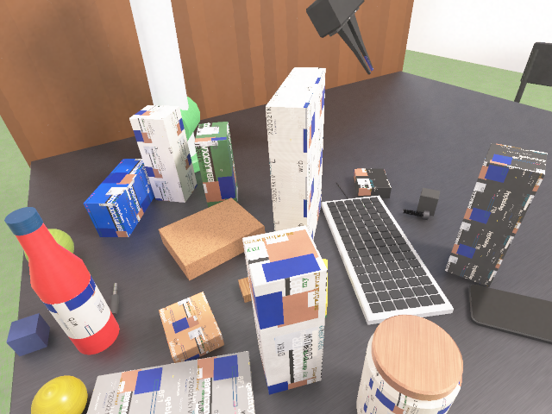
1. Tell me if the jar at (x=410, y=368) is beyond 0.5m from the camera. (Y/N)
N.
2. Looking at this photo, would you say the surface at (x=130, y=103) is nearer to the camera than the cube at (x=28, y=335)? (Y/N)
N.
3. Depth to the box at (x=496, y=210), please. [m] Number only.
0.466
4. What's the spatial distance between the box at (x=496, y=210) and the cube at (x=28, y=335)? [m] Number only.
0.679
